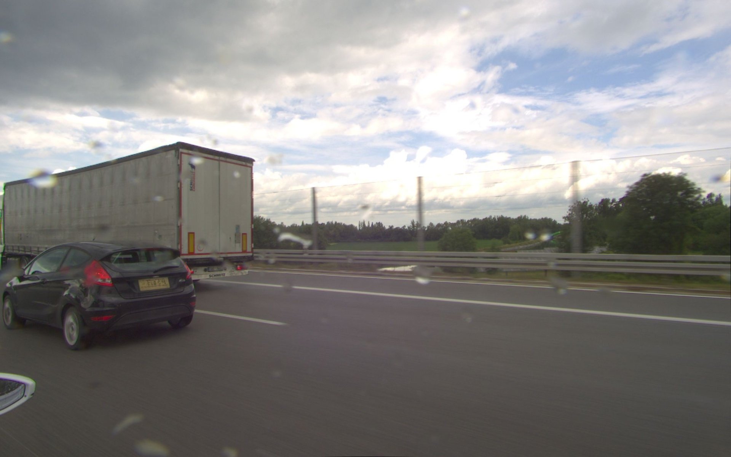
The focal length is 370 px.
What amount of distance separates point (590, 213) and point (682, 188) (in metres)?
43.7

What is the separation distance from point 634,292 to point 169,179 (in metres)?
13.3

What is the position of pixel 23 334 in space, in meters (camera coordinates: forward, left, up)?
(6.01, 5.52, -1.54)

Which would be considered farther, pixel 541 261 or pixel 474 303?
pixel 541 261

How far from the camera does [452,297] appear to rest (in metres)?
9.53

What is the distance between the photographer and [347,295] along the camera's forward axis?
9.93 meters

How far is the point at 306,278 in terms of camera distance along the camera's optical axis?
14.4m

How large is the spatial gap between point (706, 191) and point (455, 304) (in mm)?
53789

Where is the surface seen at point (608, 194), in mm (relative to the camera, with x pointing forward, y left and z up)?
(12633, -8215, 1337)

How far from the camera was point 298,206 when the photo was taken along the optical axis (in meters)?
20.1

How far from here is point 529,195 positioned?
14.0 metres

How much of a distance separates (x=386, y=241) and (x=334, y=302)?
8.52m

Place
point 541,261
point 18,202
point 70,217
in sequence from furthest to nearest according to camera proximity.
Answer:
1. point 18,202
2. point 70,217
3. point 541,261

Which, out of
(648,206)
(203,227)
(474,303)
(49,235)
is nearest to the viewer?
(474,303)

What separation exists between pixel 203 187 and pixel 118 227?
4.41 m

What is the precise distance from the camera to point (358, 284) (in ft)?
40.6

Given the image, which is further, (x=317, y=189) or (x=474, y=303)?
(x=317, y=189)

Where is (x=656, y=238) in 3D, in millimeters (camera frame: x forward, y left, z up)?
(45936, -35690, -355)

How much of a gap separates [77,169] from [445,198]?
1386 centimetres

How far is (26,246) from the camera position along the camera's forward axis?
15846 mm

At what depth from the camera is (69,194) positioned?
13.8 meters

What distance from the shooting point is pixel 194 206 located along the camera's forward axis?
9628 millimetres

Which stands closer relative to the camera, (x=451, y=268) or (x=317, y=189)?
(x=451, y=268)
